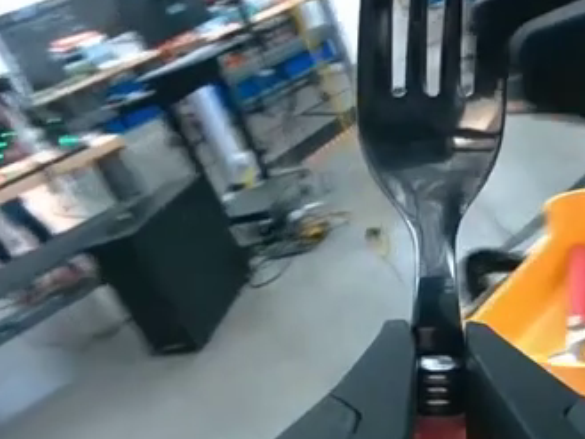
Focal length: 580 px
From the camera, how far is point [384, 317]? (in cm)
Looks like 210.6 cm.

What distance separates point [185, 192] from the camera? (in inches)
Its depth is about 102.9 in.

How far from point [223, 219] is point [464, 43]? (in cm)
Looks like 274.2 cm.

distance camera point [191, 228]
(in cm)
Point [191, 228] sits about 257.1 cm away.

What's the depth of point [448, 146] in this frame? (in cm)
Close to 9.8 cm.

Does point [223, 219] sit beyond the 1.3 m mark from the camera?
yes

